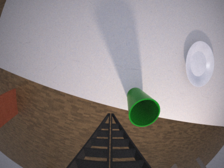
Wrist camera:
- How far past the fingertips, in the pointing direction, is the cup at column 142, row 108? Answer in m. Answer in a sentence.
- In the pointing direction, the distance still to close between the jaws and the cup at column 142, row 108 is 0.141 m.
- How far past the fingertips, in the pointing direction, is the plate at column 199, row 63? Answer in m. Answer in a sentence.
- In the pointing direction, the distance still to close between the jaws and the plate at column 199, row 63 is 0.182 m.
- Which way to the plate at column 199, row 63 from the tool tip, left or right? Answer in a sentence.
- Relative to the gripper, the plate at column 199, row 63 is on the right.
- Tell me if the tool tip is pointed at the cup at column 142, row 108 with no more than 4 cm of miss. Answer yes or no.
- no
